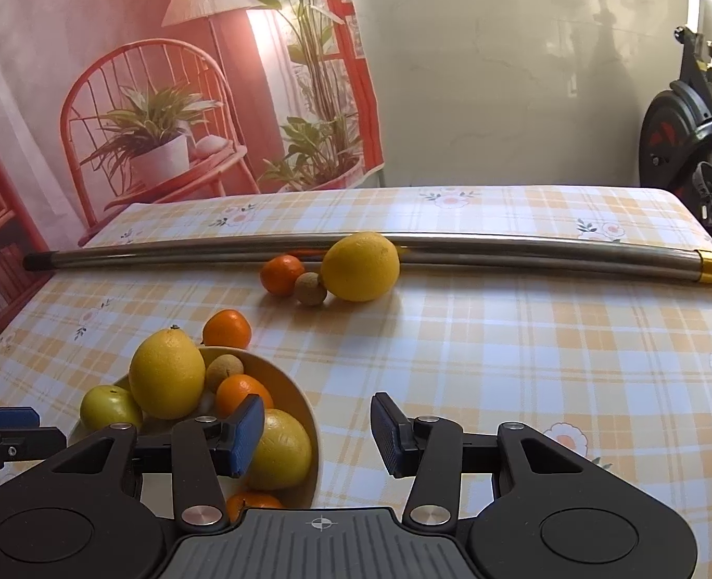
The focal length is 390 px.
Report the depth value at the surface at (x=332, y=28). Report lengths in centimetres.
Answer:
about 95.2 cm
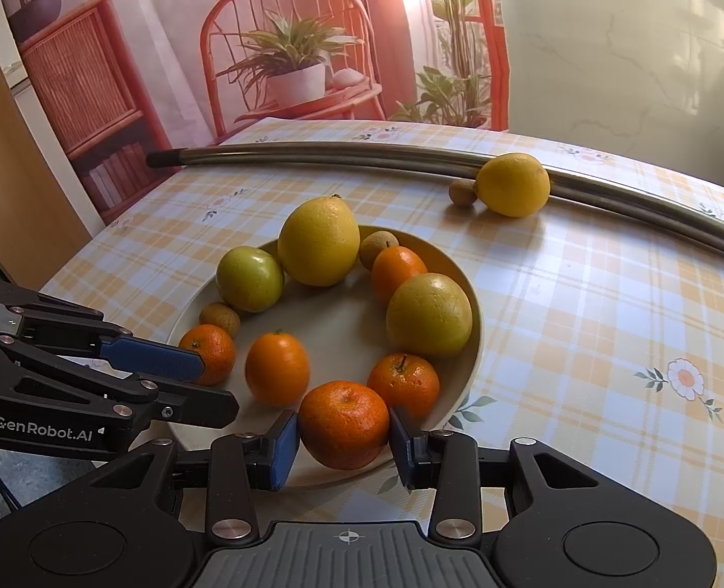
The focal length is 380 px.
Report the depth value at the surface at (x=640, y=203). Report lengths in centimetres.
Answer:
about 26.7 cm
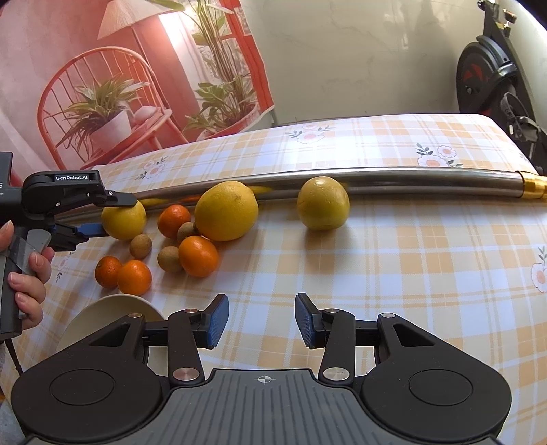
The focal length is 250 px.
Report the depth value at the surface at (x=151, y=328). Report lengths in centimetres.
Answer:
about 8.3 cm
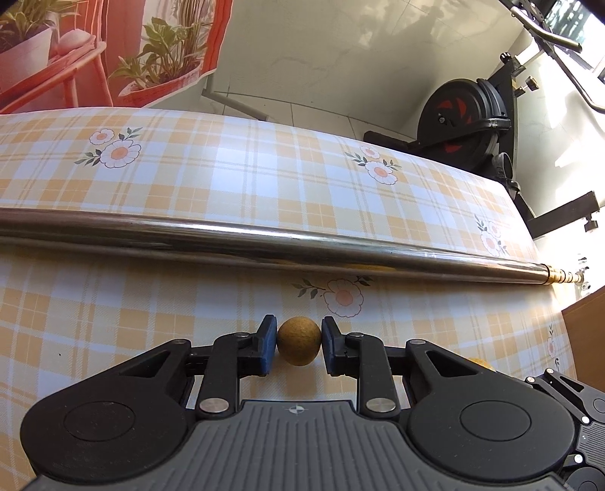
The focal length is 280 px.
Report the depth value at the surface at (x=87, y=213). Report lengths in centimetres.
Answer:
about 14.5 cm
